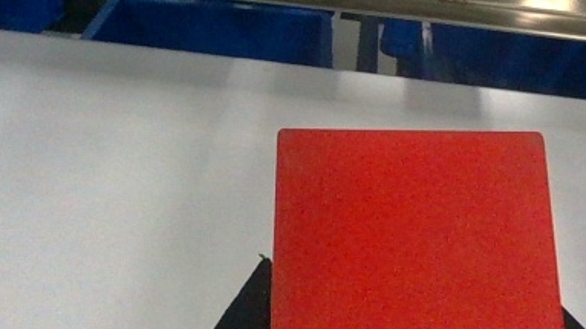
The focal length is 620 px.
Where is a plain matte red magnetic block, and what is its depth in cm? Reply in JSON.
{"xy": [413, 293], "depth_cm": 7.4}
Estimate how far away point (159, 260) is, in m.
0.344
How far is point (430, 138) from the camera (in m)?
0.080
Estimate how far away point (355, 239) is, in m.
0.076
